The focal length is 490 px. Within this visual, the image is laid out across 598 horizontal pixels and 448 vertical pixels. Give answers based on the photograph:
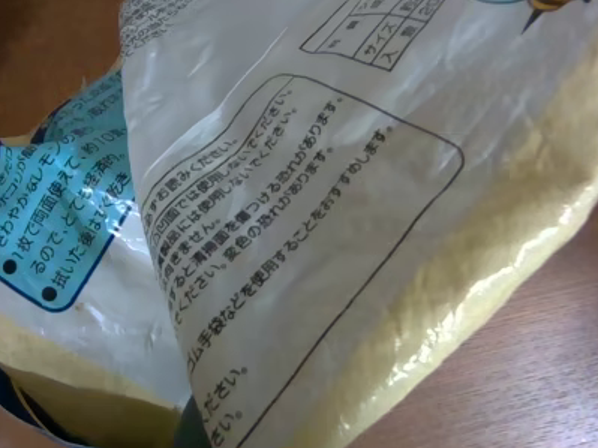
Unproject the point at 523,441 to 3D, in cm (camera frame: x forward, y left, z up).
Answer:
(29.8, -12.9, -12.6)

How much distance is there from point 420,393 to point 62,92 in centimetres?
26.8

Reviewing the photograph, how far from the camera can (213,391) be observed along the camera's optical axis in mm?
64

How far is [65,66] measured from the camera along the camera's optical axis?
0.857 ft

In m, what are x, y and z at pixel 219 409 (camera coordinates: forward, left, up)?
(0.063, 0.010, -0.024)

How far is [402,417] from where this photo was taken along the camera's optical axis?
0.949 feet

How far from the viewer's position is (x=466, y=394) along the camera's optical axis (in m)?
0.29

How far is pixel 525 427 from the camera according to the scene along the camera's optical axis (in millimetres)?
298

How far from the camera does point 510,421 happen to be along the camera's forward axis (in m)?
0.30

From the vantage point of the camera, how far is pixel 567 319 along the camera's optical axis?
29.9 cm

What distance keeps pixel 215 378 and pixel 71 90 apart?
0.25 m

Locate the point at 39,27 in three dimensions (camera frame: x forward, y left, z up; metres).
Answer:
(0.259, 0.147, 0.112)

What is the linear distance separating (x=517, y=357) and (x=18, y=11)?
349mm

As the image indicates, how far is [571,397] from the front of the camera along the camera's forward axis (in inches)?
11.84

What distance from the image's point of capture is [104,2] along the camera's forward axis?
0.862 feet
